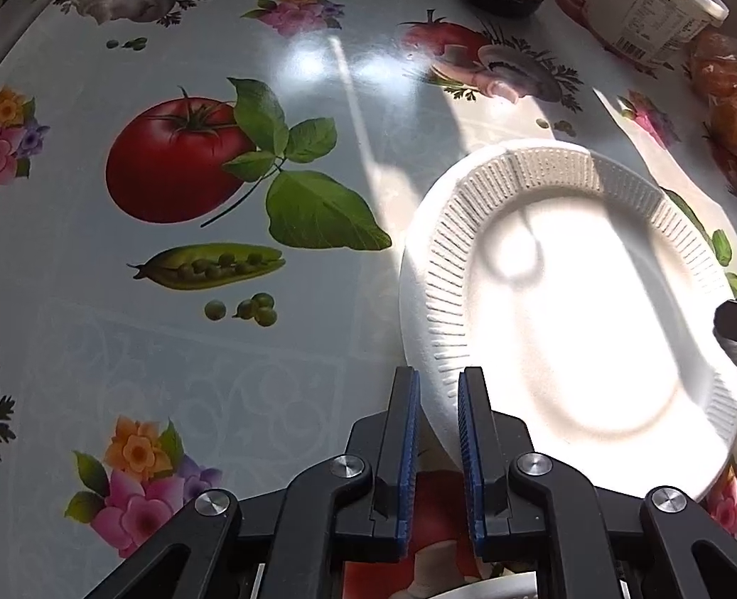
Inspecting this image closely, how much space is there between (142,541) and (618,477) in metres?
0.167

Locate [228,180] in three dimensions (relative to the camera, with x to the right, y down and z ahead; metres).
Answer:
(-0.058, -0.046, 0.166)

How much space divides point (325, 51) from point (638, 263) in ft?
0.624

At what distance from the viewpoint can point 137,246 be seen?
149mm

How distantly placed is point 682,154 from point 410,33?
8.01 inches

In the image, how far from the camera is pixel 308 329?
0.150 m

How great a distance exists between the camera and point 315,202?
168mm

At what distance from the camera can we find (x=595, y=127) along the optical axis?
219 millimetres

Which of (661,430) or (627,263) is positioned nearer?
(661,430)

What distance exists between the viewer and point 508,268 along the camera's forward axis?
0.158m

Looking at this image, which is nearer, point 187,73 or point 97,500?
point 97,500

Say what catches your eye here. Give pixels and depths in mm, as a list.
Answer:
- tablecloth (166, 304): 144 mm

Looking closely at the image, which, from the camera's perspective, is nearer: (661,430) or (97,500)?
(97,500)

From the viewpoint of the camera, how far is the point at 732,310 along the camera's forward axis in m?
0.147

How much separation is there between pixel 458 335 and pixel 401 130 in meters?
0.105

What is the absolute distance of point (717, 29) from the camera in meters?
0.337

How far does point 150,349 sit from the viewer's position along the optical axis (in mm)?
138

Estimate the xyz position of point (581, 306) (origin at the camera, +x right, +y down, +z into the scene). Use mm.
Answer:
(83, 4, 158)
